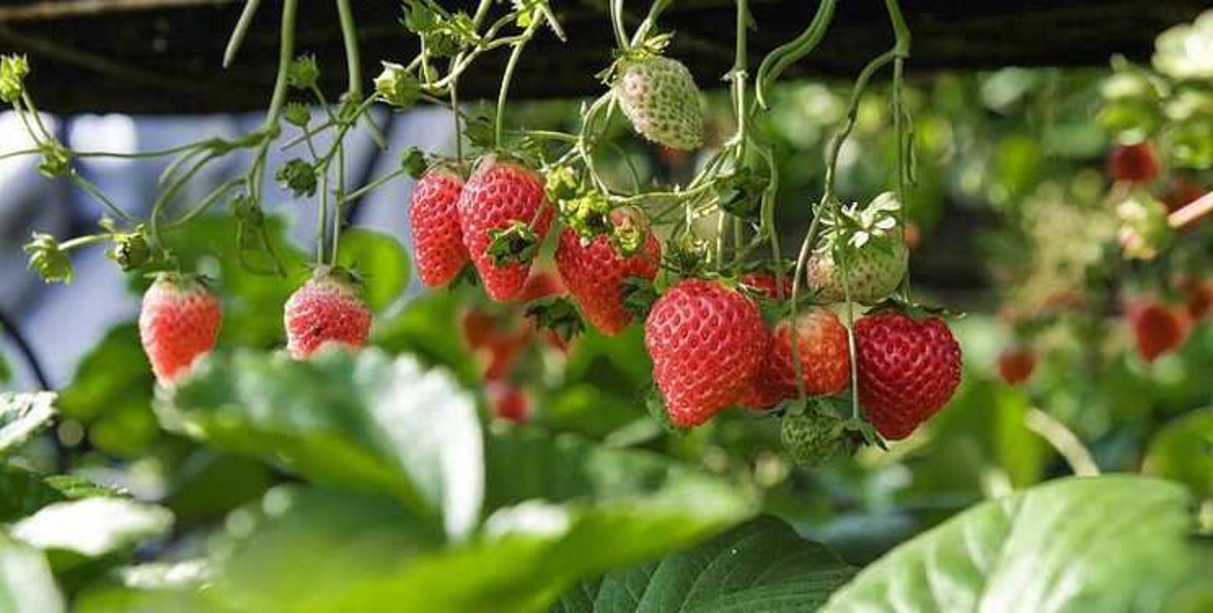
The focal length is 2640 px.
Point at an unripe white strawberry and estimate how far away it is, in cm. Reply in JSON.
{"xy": [860, 273], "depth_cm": 74.4}
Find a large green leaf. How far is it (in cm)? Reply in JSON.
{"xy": [343, 423], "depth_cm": 52.2}
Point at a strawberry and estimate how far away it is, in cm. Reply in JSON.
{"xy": [703, 348], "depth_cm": 71.3}
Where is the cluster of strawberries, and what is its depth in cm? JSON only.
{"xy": [698, 308], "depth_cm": 72.1}
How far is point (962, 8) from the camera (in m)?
0.911
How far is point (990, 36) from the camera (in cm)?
93.6
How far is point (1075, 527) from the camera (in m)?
0.558
